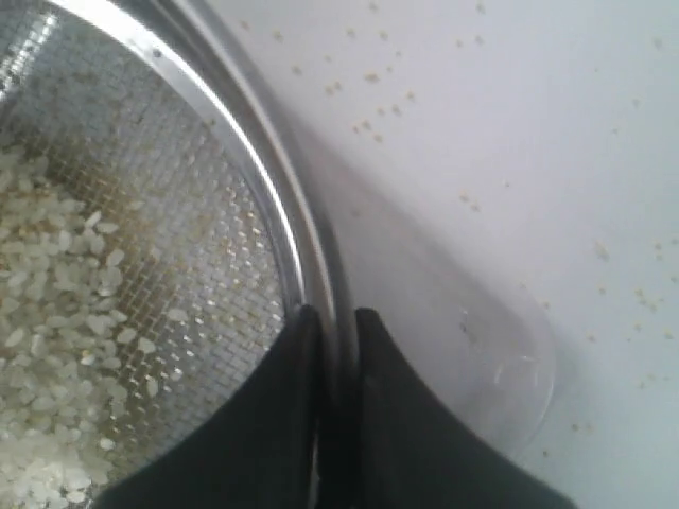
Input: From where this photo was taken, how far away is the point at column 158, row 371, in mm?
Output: 132 mm
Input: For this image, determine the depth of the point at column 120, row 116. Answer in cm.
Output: 12.9 cm
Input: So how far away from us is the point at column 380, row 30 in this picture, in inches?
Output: 5.5 in
